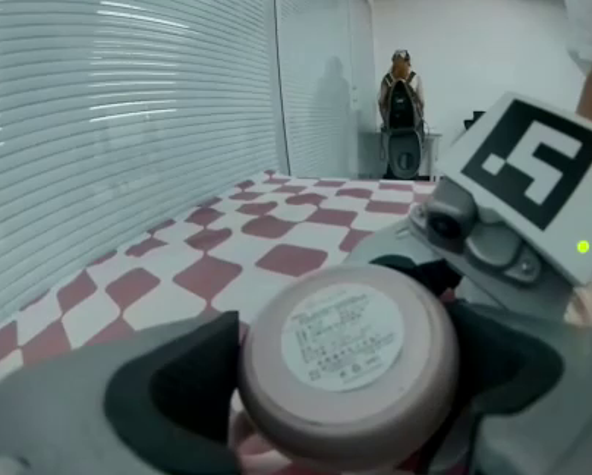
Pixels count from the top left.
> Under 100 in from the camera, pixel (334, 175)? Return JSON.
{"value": true}
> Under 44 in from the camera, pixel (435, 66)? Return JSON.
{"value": false}
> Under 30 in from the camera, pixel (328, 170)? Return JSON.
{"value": false}
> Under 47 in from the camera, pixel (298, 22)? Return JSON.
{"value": true}
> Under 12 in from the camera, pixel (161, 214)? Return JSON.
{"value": false}
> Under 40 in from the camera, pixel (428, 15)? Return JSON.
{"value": false}
